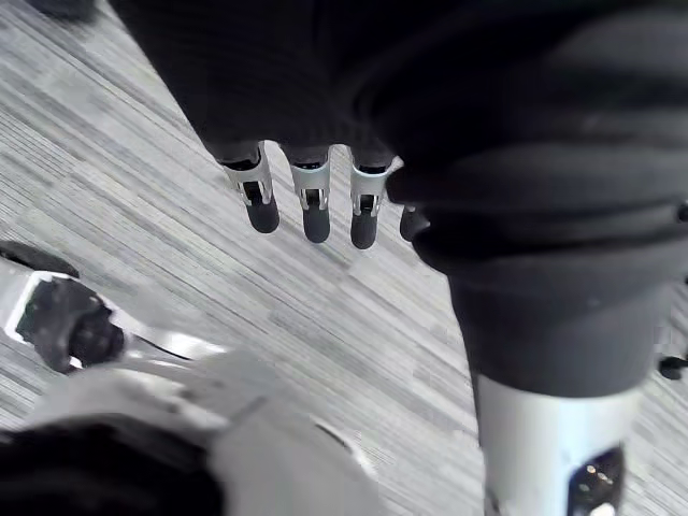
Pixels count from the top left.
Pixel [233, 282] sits 54.2 centimeters from the camera.
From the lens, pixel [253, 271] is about 55.7 centimeters away.
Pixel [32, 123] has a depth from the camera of 48.0 centimeters.
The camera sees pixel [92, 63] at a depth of 52.5 centimeters.
